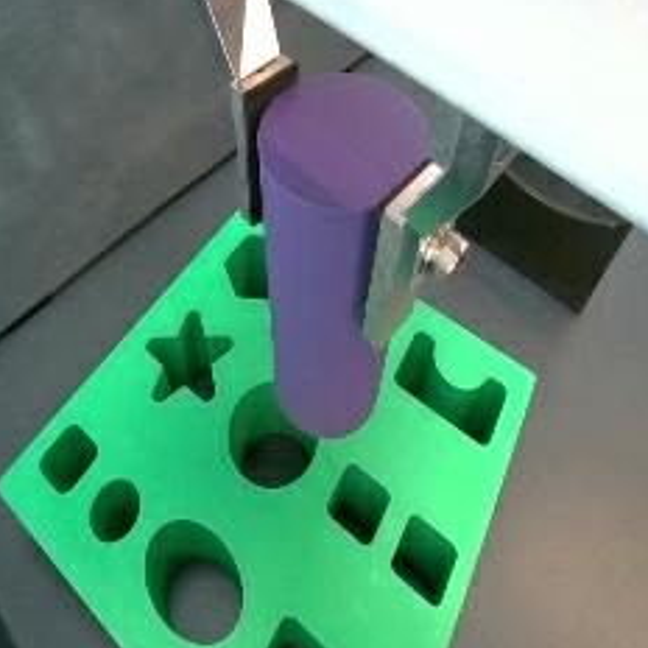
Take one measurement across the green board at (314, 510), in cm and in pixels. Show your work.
Real size ≈ 23.6 cm
Endpoints: (73, 397), (467, 582)
Size in pixels = sqrt((467 - 73)^2 + (582 - 397)^2) = 435 px
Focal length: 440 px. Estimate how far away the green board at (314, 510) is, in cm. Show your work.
Depth = focal length * real size / size in pixels = 440 * 23.6 / 435 = 23.9 cm
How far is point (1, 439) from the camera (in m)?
0.308
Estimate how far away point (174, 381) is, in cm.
31.5
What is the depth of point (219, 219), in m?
0.415
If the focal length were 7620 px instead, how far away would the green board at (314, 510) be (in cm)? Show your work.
Depth = focal length * real size / size in pixels = 7620 * 23.6 / 435 = 413.4 cm
